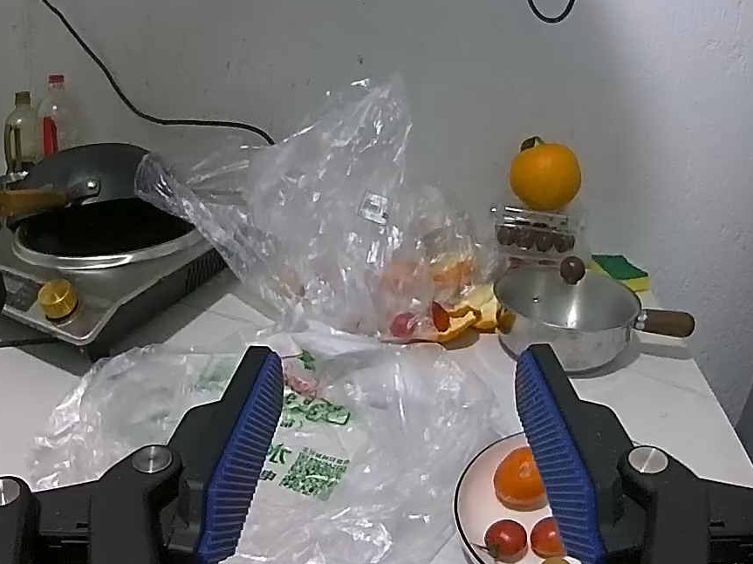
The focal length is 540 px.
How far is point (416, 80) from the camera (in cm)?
79.1
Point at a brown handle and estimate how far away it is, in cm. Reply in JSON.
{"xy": [670, 322], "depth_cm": 52.5}
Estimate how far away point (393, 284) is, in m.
0.570
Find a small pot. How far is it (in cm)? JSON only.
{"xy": [573, 311], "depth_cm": 58.8}
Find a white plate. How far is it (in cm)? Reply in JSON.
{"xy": [476, 507], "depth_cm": 33.4}
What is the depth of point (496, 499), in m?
0.350
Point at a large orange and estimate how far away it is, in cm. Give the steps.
Location: (544, 173)
Edge pixels: (510, 167), (580, 185)
Span in pixels = sqrt((580 - 510)**2 + (185 - 167)**2) = 72 px
Real span ~ 9.5 cm
Distance = focal length * real span / span in pixels = 540 * 9.5 / 72 = 71.2 cm
